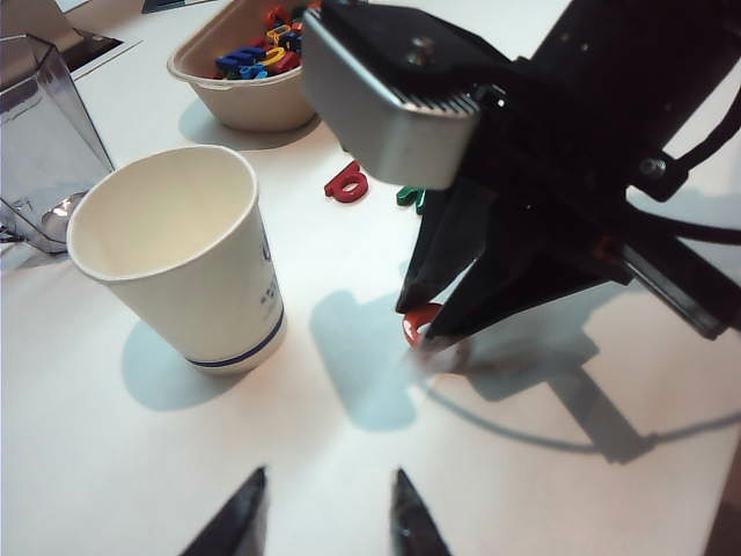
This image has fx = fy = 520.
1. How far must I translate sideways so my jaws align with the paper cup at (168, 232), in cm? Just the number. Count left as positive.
+9.0
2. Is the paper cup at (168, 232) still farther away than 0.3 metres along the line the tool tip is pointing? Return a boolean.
false
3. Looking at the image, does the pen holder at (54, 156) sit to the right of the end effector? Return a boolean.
false
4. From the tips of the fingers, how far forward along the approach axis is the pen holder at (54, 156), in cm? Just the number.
20.9
